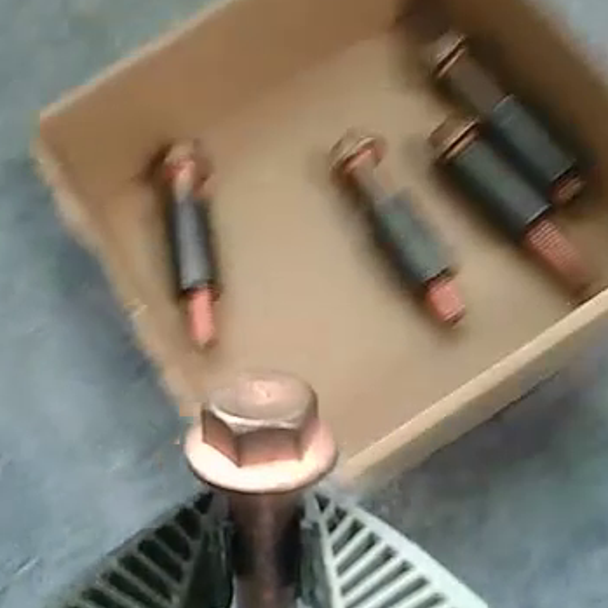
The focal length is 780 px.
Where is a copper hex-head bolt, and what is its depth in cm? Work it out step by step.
Pixel: (405, 236)
Endpoints: (376, 242), (421, 216)
Span in the image = sqrt((421 - 376)^2 + (242 - 216)^2) = 52 px
Physical span: about 1.7 cm
Depth = focal length * physical span / span in the image = 780 * 1.7 / 52 = 25.5 cm
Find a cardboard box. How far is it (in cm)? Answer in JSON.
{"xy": [300, 58], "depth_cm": 28.2}
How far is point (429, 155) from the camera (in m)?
0.286
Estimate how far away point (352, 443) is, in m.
0.261
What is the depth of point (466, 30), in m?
0.291
